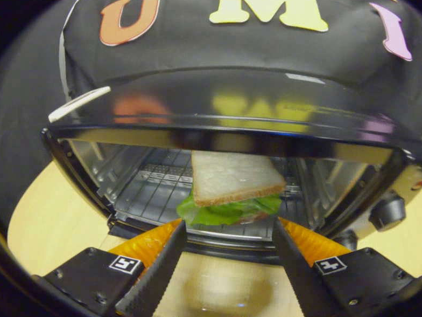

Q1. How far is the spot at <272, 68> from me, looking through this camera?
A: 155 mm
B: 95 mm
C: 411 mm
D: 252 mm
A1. C

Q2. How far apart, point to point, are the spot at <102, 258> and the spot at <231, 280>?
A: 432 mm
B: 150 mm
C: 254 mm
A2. B

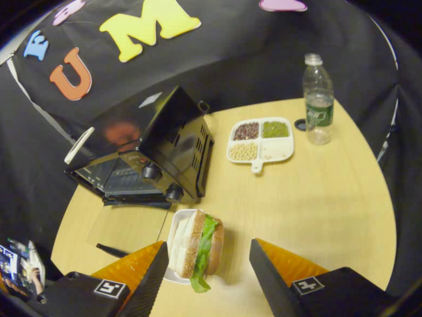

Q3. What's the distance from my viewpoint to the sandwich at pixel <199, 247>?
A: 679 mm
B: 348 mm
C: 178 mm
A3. C

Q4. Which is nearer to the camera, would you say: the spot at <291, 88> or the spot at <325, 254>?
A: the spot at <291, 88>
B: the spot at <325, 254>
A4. B

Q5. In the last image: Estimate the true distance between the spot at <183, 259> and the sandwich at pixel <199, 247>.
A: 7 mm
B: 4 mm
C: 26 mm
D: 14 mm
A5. C

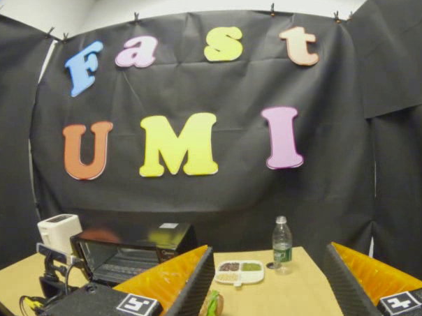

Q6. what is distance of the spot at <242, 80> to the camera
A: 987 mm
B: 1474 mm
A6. A

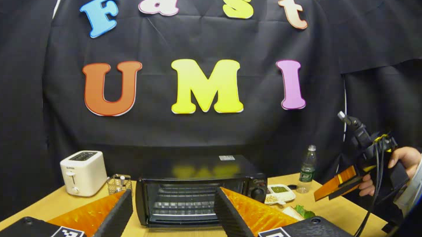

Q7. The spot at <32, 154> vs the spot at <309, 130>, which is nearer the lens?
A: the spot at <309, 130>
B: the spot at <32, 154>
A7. B

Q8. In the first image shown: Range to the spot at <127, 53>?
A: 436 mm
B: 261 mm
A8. A

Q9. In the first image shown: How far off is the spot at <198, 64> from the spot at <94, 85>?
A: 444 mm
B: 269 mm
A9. A

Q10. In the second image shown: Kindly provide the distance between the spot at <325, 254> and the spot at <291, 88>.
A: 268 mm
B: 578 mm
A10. B

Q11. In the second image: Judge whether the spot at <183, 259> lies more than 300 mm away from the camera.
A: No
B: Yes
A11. A

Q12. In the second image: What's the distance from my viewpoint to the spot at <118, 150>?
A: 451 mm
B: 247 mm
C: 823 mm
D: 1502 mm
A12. B

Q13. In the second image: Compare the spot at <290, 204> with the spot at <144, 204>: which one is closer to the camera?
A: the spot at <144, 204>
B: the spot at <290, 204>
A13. B

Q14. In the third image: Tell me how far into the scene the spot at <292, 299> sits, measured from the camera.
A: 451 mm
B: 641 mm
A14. A

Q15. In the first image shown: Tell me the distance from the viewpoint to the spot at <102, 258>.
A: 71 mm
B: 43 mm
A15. A

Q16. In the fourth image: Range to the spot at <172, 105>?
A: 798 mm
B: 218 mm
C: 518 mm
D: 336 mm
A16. A

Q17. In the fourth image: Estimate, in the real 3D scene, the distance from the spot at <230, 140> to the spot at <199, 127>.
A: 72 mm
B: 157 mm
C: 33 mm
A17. B

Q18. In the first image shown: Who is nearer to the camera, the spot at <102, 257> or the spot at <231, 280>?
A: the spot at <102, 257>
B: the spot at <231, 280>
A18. A

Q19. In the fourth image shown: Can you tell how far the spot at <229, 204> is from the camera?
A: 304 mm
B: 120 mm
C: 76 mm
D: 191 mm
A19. B

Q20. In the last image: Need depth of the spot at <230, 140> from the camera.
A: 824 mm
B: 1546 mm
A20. A

